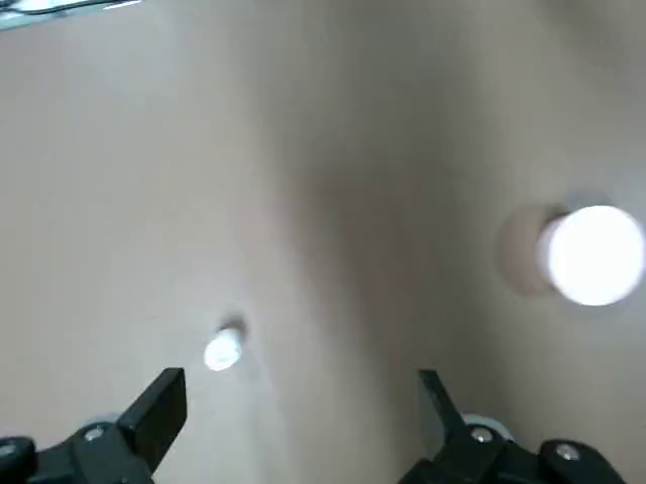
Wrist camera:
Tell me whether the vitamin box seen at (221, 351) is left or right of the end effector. Left.
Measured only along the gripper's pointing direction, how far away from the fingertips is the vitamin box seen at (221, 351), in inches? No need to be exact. 10 in.
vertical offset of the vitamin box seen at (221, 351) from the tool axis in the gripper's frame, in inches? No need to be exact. Down 4 in.
